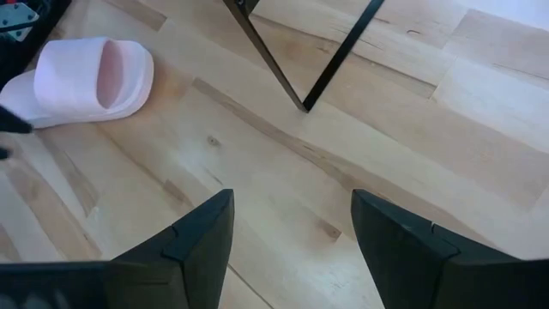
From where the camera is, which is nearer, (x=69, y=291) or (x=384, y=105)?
(x=69, y=291)

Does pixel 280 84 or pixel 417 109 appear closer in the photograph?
pixel 417 109

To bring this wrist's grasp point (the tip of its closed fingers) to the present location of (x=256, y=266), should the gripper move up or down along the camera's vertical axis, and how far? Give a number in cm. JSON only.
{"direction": "down", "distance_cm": 8.1}

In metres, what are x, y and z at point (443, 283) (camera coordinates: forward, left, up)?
(0.061, -0.037, -0.028)

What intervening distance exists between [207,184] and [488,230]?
238mm

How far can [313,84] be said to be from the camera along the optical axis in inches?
10.60

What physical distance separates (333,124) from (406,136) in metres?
0.062

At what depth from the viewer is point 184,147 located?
0.303m

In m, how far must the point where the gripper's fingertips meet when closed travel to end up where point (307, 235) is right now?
0.141

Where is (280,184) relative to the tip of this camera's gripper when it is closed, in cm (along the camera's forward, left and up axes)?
(14.8, 0.5, -1.0)

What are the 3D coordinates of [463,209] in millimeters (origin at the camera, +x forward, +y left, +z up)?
(207, -141, -42)

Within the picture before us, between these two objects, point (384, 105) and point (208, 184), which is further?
point (208, 184)

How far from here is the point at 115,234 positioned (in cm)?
30.6

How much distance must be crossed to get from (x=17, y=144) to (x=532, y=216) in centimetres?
59.1

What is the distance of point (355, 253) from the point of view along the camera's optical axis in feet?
0.735

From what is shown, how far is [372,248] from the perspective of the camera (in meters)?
0.092

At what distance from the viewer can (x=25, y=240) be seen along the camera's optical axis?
351 mm

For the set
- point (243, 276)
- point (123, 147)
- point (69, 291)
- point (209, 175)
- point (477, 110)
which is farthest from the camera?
point (123, 147)

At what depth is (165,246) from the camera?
0.205 ft

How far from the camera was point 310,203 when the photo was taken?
245 mm

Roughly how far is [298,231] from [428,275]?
18.2cm

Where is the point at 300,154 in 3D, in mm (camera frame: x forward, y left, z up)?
(258, -24, 0)

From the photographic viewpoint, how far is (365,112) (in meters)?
0.247

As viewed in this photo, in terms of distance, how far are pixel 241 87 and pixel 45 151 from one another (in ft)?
0.975

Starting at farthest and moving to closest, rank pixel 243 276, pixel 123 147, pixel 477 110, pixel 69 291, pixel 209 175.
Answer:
1. pixel 123 147
2. pixel 209 175
3. pixel 243 276
4. pixel 477 110
5. pixel 69 291

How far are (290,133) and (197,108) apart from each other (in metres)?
0.112

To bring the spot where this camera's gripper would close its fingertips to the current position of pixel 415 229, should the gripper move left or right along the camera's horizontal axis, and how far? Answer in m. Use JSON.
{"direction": "right", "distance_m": 0.027}
